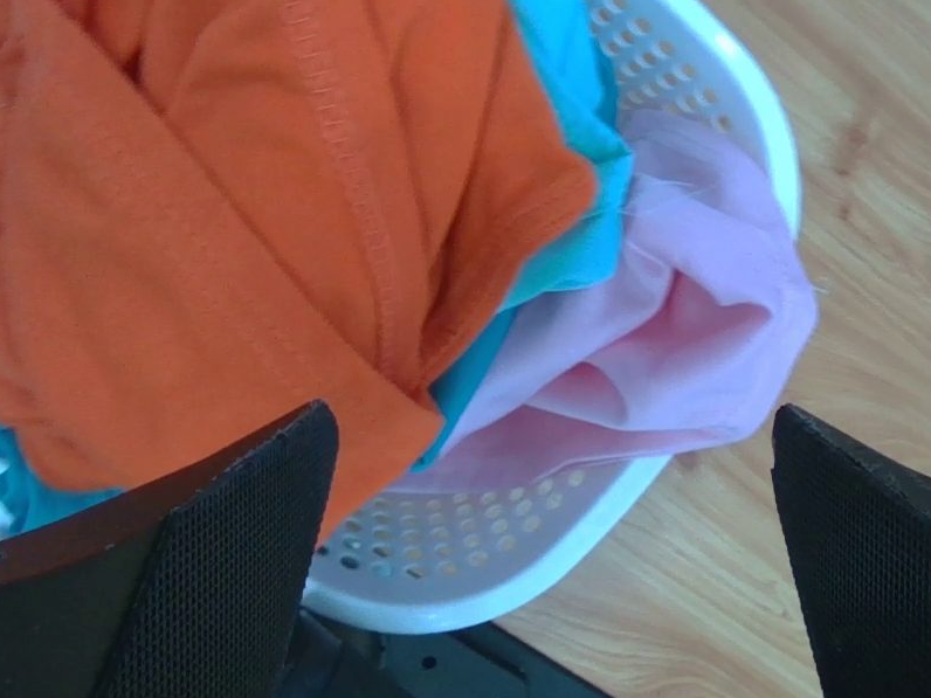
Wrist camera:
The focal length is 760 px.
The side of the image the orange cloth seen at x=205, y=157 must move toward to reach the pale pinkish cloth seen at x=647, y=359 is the right.
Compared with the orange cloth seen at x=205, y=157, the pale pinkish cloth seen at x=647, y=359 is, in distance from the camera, farther.
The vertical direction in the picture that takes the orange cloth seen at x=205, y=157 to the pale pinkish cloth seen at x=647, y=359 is down.
